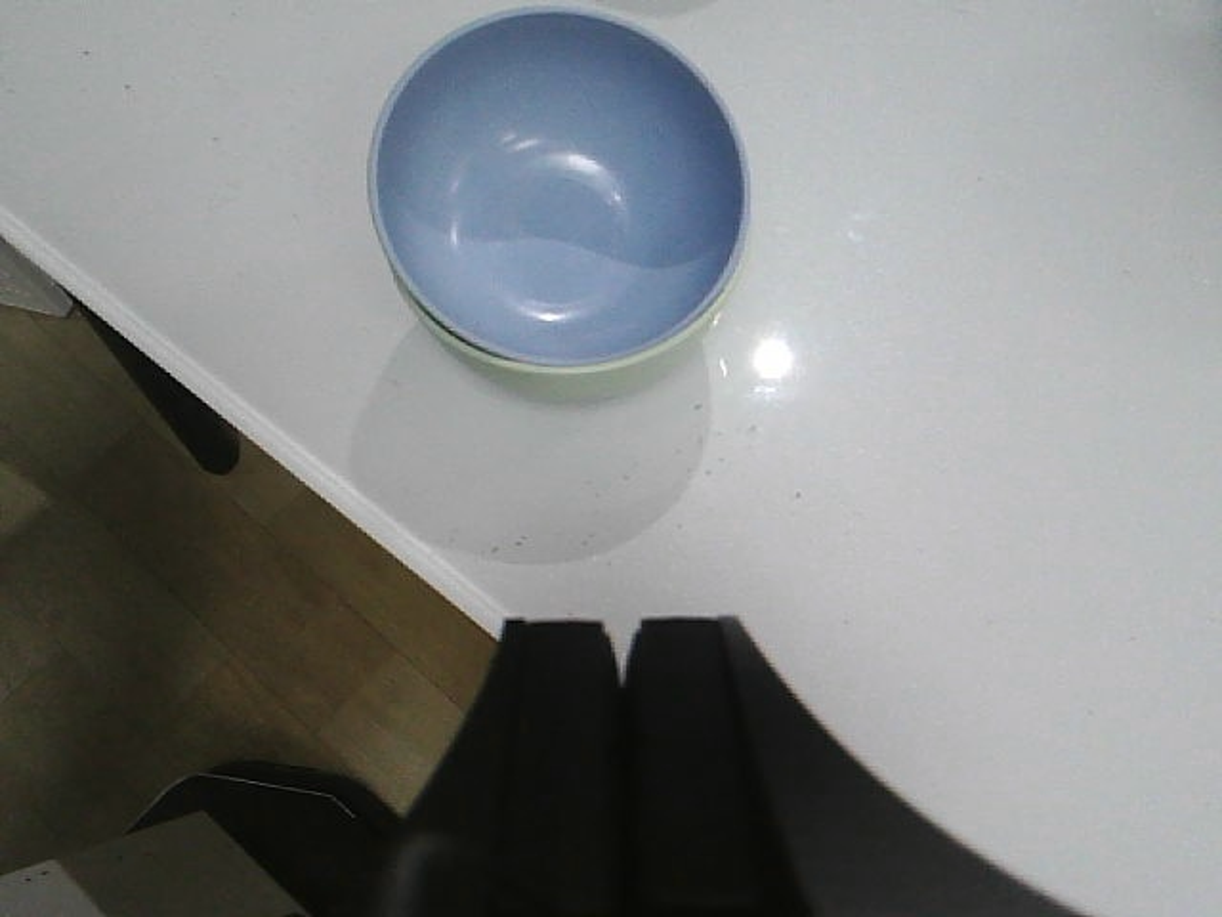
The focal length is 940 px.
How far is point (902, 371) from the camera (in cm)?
38.1
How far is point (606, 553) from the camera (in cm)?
34.6
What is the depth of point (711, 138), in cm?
34.8
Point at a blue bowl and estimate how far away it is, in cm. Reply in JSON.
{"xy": [558, 170], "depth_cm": 39.0}
